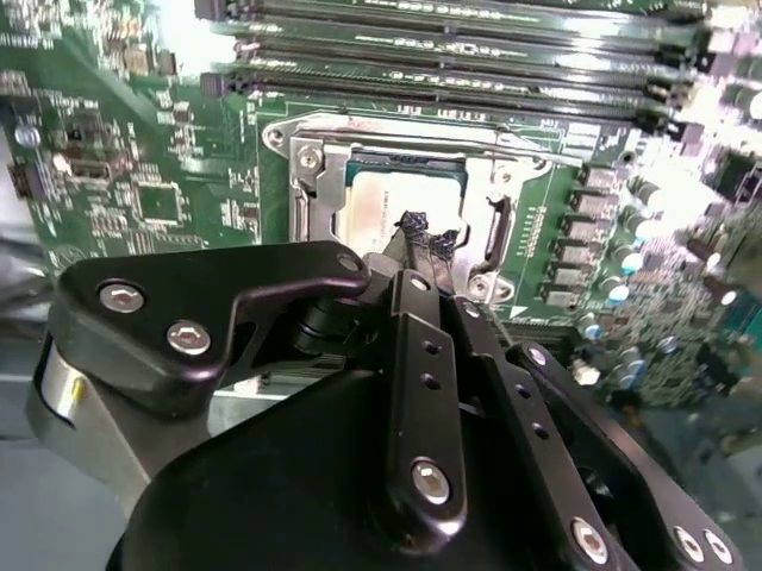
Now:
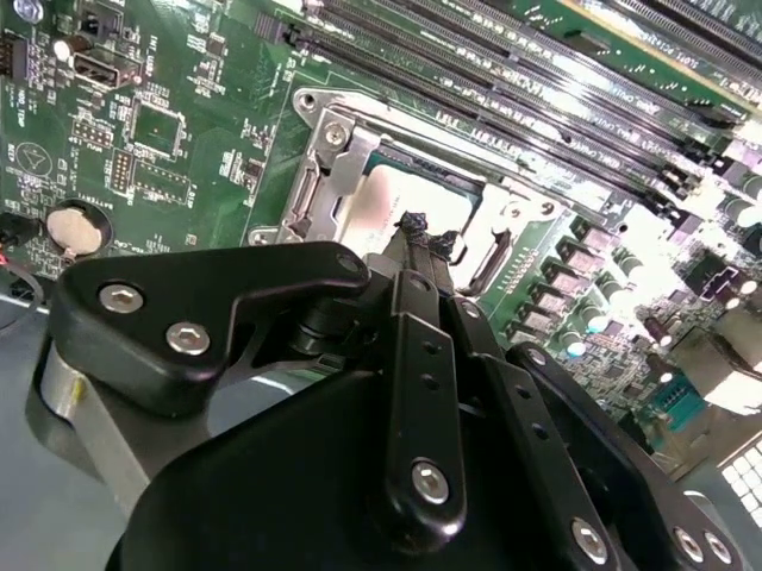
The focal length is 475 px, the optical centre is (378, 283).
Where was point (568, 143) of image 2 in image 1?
[537, 93]
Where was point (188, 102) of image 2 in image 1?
[176, 171]
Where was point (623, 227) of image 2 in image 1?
[627, 157]
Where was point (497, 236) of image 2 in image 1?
[496, 205]
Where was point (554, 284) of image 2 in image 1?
[571, 235]
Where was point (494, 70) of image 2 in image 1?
[438, 48]
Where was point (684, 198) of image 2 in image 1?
[679, 108]
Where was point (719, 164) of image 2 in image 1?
[704, 62]
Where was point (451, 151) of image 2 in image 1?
[422, 140]
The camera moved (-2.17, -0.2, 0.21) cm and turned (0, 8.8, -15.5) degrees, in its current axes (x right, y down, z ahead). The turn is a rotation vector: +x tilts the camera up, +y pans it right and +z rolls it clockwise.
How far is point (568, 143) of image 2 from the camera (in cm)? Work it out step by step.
Match in image 1: (537, 93)
Lens distortion: small
With the camera's turn undone = (537, 93) rotated by (0, -8.8, 15.5) degrees = (502, 139)
Disparity in x = 502 - 568 = -66 px
Pixels from centre = 502 - 378 = 124 px
Depth = (focal length * move right - pixels from centre * move ahead) / disparity = (475 * (-2.17) - 124 * 0.21) / (-66) = (-1030.75 - 26.04) / (-66) = -1056.79 / (-66) = 16.0 cm
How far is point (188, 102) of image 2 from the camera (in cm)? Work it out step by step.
Match in image 1: (176, 171)
Lens distortion: small
With the camera's turn undone = (176, 171) rotated by (0, -8.8, 15.5) degrees = (126, 98)
Disparity in x = 126 - 188 = -62 px
Pixels from centre = 126 - 378 = -252 px
Depth = (focal length * move right - pixels from centre * move ahead) / disparity = (475 * (-2.17) - (-252) * 0.21) / (-62) = (-1030.75 - (-52.92)) / (-62) = -977.83 / (-62) = 15.8 cm
